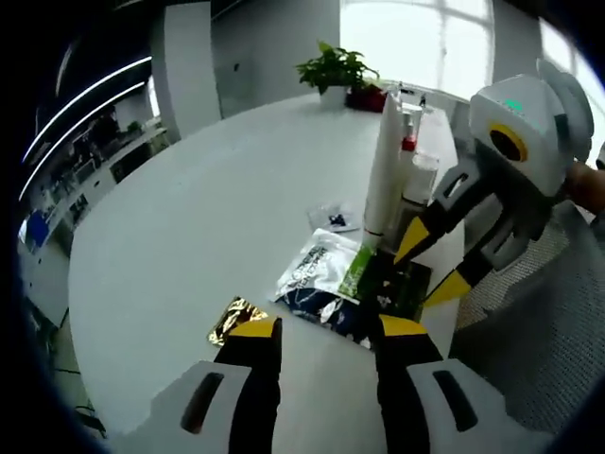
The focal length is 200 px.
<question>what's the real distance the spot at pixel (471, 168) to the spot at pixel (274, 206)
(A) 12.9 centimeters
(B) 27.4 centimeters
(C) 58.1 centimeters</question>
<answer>(B)</answer>
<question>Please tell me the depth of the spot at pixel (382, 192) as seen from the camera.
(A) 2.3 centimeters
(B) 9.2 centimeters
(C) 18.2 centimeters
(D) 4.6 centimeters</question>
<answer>(C)</answer>
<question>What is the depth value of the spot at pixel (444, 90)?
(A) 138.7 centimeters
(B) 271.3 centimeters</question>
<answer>(A)</answer>
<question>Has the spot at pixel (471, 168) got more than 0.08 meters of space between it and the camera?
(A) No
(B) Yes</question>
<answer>(B)</answer>
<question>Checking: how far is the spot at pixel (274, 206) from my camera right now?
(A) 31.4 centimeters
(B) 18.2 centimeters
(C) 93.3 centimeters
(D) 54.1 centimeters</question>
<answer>(A)</answer>
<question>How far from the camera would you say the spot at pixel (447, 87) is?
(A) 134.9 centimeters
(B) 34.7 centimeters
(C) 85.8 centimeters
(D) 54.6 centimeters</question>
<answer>(A)</answer>
